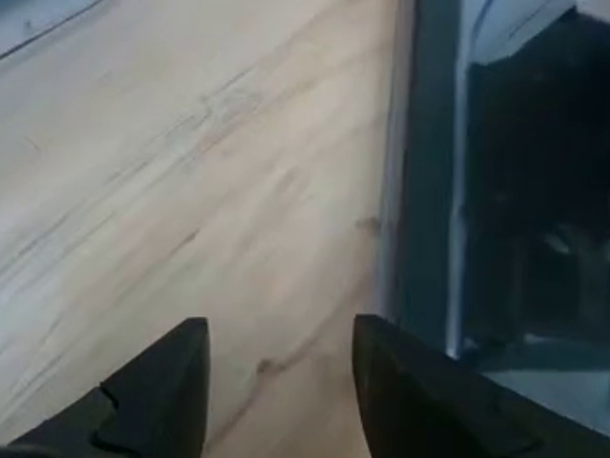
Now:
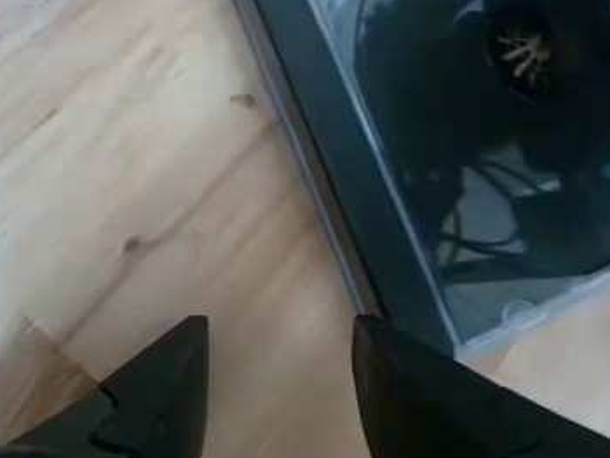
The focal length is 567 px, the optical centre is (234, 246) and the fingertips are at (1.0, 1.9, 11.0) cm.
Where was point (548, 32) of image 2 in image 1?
out of view
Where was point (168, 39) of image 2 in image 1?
[301, 164]
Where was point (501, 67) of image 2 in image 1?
out of view
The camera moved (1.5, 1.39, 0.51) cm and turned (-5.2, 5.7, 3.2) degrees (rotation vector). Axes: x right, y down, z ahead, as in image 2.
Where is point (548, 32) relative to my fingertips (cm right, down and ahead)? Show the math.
In image 1: out of view, so can't triangulate
Depth by eye ≈ 14.4 cm
Right of the camera = (x − centre x) × depth / focal length = (548 − 234) × 14.4 / 567 = 8.0 cm
Down from the camera = (y − centre y) × depth / focal length = (32 − 246) × 14.4 / 567 = -5.4 cm
From the fingertips = (right, down, depth) − fingertips = (8.0, -5.4, 14.4) − (1.0, 1.9, 11.0) = (7.0, -7.3, 3.4) cm
Is that point where the fingertips would close? no
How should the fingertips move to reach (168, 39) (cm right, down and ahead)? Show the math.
In image 1: (301, 164)
Lens distortion: small
Corrected for the turn = (301, 164) rotated by (5.2, -5.7, -3.2) degrees = (239, 109)
Disparity in x = 239 − 168 = 71 px
Pixels from centre = 239 − 234 = 5 px
Depth = (focal length × move right − pixels from centre × move ahead) / disparity = (567 × 1.5 − 5 × 0.51) / 71 = (850.5 − 2.55) / 71 = 847.95 / 71 = 11.9 cm
Right of the camera = (x − centre x) × depth / focal length = (168 − 234) × 11.9 / 567 = -1.4 cm
Down from the camera = (y − centre y) × depth / focal length = (39 − 246) × 11.9 / 567 = -4.3 cm
From the fingertips = (right, down, depth) − fingertips = (-1.4, -4.3, 11.9) − (1.0, 1.9, 11.0) = (-2.4, -6.2, 0.9) cm
Is that point where the fingertips would close? no
